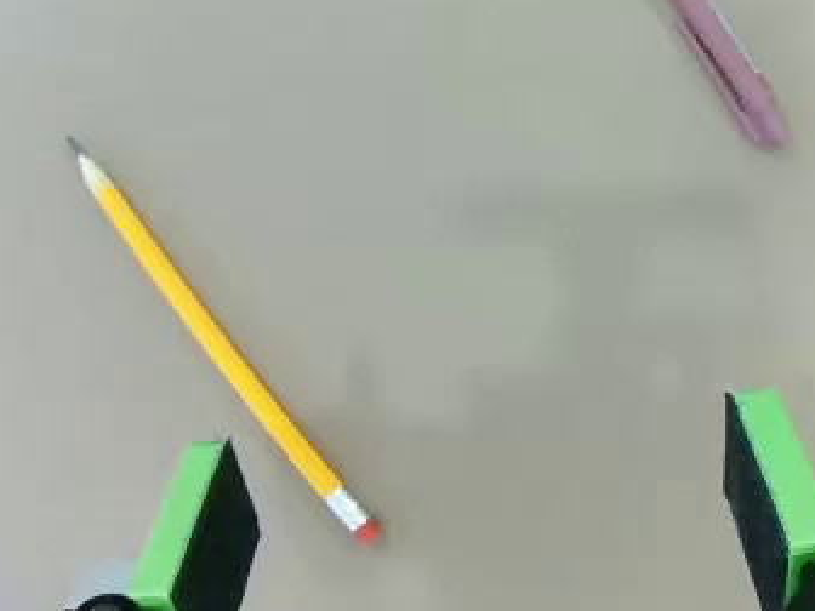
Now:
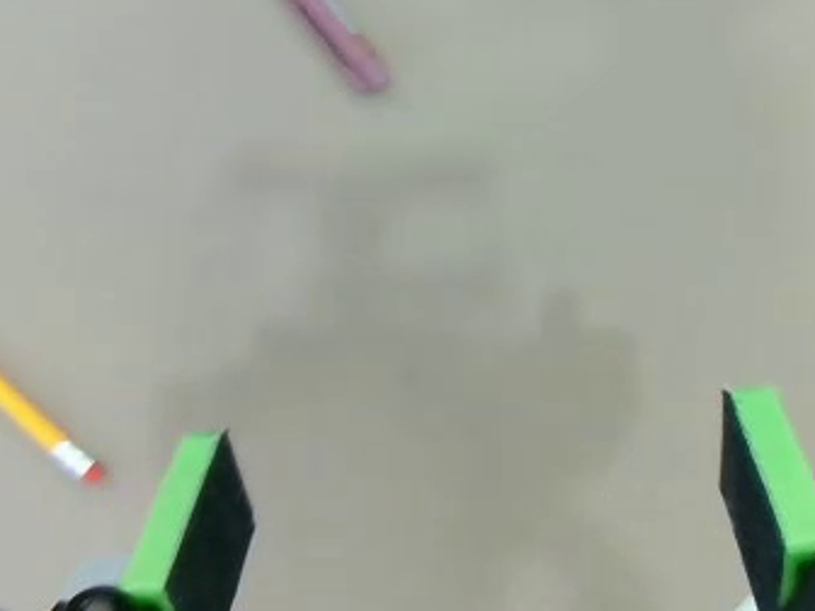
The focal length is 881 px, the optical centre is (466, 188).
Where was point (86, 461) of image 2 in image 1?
[359, 515]
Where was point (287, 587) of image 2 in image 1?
out of view
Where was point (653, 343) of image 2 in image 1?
out of view
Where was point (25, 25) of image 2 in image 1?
[368, 12]
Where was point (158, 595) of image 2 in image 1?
on the gripper
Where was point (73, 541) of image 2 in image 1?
[328, 598]
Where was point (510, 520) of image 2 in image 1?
out of view
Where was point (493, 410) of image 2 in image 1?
out of view
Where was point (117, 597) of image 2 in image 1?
on the gripper
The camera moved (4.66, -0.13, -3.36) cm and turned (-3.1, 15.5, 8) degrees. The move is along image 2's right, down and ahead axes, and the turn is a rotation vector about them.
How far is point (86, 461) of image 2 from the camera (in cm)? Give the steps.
Match in image 1: (359, 515)
Lens distortion: too large to triangulate
Depth by eye ≈ 27.0 cm
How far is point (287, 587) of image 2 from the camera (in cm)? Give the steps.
Match in image 1: out of view, so can't triangulate
Depth by eye ≈ 27.9 cm
